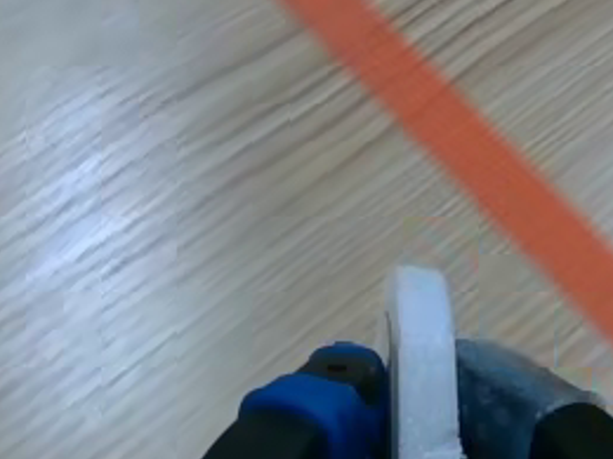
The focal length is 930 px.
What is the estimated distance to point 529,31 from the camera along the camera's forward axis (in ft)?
0.835

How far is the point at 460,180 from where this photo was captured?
8.81 inches

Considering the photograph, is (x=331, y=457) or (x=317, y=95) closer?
(x=331, y=457)

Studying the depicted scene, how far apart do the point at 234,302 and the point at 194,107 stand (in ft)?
0.166

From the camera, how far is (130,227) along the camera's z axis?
19.9cm

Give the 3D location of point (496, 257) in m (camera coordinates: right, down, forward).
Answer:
(0.044, 0.007, 0.214)

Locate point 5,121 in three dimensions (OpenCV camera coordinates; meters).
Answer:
(-0.065, -0.023, 0.206)

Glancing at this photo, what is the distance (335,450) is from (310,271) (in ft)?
0.239

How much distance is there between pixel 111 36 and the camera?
8.83 inches

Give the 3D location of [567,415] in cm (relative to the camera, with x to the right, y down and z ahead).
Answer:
(3.7, 2.6, 12.9)

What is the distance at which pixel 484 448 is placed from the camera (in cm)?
13.8

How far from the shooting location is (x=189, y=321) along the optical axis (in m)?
0.190

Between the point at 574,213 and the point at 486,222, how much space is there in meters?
0.024

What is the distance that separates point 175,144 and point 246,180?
1.8 cm

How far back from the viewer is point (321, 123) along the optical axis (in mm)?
224

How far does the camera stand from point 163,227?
20.1cm

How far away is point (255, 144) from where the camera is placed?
217 mm

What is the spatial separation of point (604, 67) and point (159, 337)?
144mm
